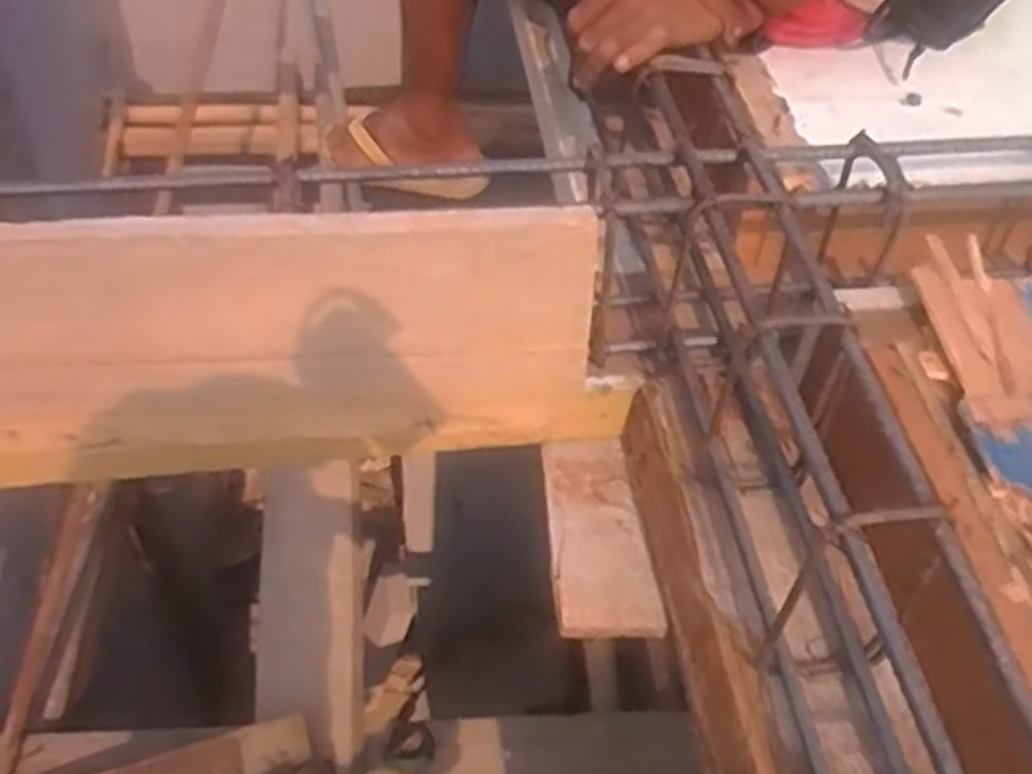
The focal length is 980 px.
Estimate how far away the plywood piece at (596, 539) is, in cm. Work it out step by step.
Edges: (589, 439), (614, 637)
Actual size ≈ 14.1 cm
Size in the image = √((614 - 589)² + (637 - 439)²) = 200 px
Distance from the camera = focal length · actual size / size in the image = 980 · 14.1 / 200 = 69.1 cm
